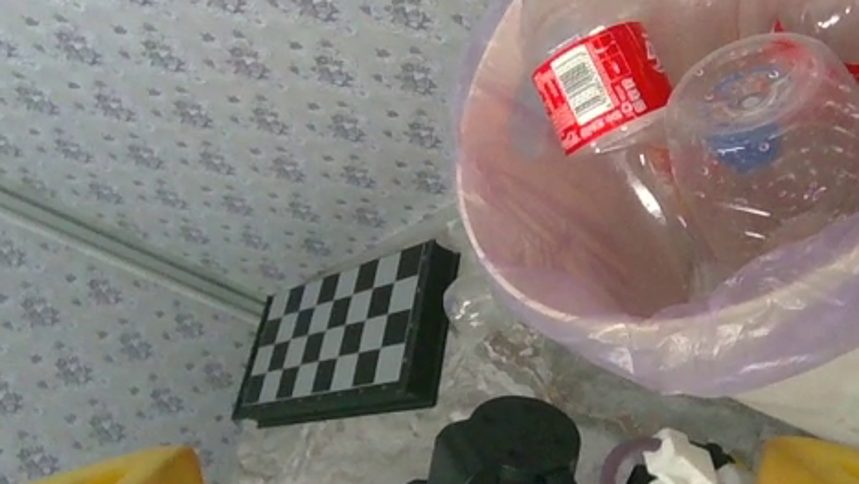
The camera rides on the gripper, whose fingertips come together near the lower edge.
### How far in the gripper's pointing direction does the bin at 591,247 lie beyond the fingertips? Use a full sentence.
In the gripper's forward direction, the gap from the tips to the bin at 591,247 measures 8.7 inches.

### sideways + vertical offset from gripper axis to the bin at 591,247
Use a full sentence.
Aligning the claw with the bin at 591,247 in the end effector's frame takes 2.1 inches to the right and 3.4 inches down.

